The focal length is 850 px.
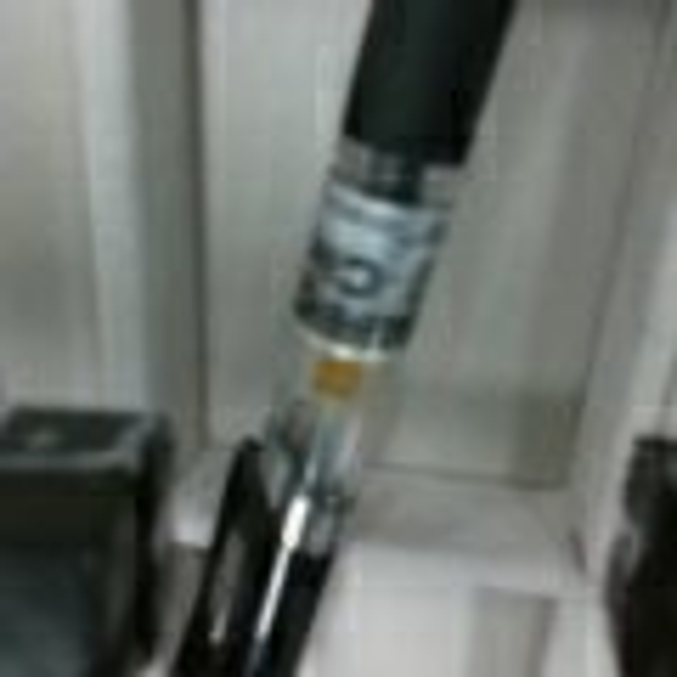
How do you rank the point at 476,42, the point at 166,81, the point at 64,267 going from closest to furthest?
1. the point at 476,42
2. the point at 166,81
3. the point at 64,267

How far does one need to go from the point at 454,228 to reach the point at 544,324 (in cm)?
1.7

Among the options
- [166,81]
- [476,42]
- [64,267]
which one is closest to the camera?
[476,42]

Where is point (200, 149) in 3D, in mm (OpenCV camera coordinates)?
(-20, -26, 103)

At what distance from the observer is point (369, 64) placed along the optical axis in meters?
0.074

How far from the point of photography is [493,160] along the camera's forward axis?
0.326ft

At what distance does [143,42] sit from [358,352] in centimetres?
3.8

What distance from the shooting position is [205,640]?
96 millimetres

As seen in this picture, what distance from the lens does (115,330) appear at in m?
0.094

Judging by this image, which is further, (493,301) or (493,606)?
(493,606)

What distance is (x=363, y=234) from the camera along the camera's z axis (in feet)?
0.248

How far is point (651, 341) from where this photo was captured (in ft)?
0.288

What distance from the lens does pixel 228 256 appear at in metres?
0.109

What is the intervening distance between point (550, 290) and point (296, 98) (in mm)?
38

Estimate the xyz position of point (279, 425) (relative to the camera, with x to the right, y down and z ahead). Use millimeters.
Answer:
(-9, 6, 87)

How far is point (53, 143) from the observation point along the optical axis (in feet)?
0.353

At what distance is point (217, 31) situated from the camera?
9.8cm

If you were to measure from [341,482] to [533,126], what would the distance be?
46mm

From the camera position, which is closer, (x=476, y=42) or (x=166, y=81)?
(x=476, y=42)

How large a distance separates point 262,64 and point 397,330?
0.039m

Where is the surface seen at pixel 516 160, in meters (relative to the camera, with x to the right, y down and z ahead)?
(0.017, -0.024, 0.099)
